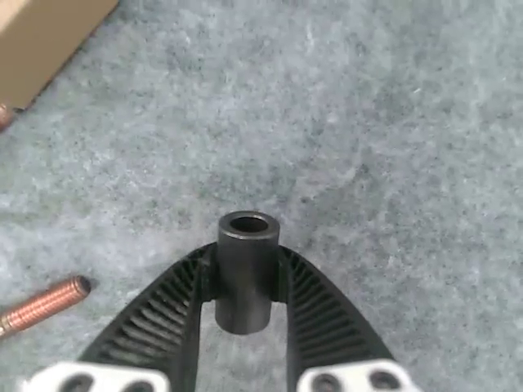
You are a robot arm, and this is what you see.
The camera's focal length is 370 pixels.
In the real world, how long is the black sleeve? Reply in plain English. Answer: 0.040 m.
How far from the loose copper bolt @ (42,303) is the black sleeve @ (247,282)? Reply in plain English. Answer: Approximately 0.081 m.
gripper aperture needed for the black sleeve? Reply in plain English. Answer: Probably around 0.019 m.
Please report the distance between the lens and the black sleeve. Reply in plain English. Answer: The camera is 0.114 m from the black sleeve.
